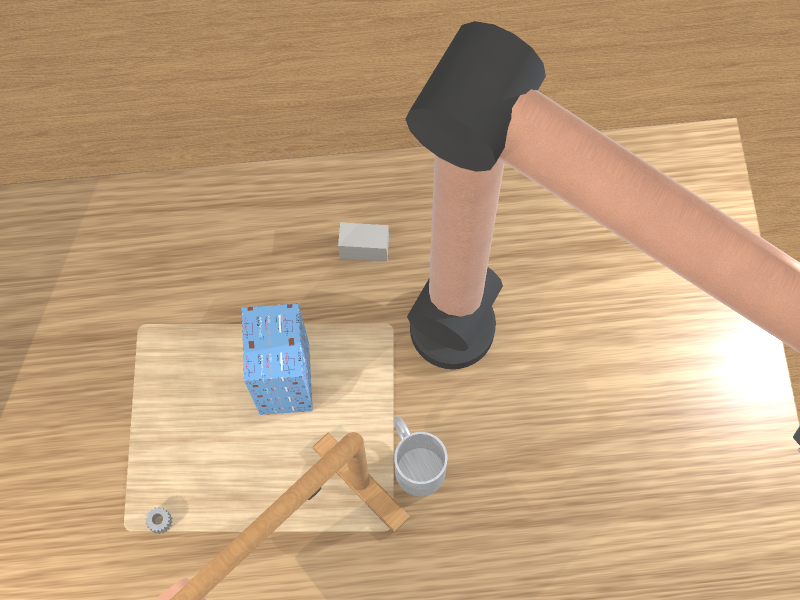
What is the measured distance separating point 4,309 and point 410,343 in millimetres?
579

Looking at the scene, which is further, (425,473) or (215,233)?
(215,233)

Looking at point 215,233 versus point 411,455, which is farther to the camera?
point 215,233

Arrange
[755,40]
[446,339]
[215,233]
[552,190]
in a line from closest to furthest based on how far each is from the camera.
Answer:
[552,190], [446,339], [215,233], [755,40]

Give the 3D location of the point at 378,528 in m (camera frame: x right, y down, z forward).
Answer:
(-0.029, 0.305, 1.686)

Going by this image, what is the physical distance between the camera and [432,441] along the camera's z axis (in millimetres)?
1662

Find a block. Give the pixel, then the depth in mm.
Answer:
(363,241), 1769 mm

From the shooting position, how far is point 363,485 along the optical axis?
1.665m

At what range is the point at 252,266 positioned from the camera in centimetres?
181.2

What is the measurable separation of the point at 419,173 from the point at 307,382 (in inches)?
15.05

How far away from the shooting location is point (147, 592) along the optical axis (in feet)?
5.455

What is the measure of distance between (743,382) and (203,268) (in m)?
0.777

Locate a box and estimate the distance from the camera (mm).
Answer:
(276,358), 1580 mm

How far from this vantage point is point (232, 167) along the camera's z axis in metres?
1.863

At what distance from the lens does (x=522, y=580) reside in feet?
5.459

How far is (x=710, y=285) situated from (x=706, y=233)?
0.052 m

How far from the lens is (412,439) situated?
5.451 ft

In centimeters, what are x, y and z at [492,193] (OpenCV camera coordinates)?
(9.3, -10.7, 127.4)

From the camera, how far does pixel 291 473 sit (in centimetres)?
171.1
